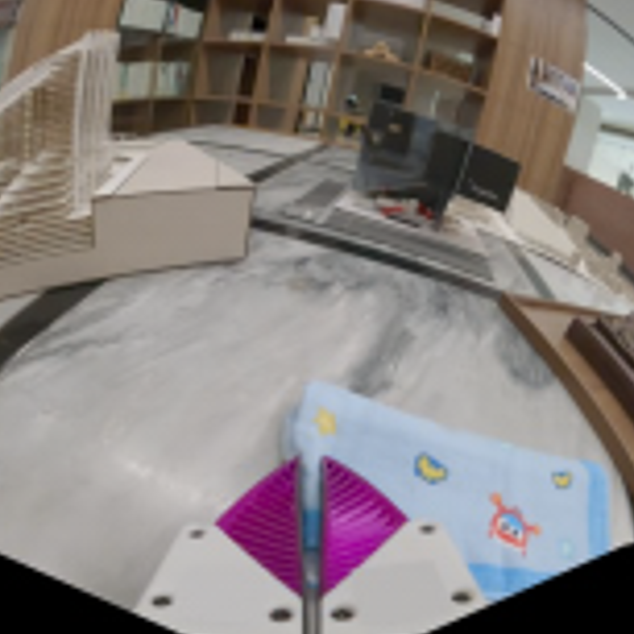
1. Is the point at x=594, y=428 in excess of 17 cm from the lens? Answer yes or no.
Yes
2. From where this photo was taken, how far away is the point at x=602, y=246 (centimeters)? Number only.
437
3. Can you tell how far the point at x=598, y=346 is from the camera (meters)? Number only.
0.35
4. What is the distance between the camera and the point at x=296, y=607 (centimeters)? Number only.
6
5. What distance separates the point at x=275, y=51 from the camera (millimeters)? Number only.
2283
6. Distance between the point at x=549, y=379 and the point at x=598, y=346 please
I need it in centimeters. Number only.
11
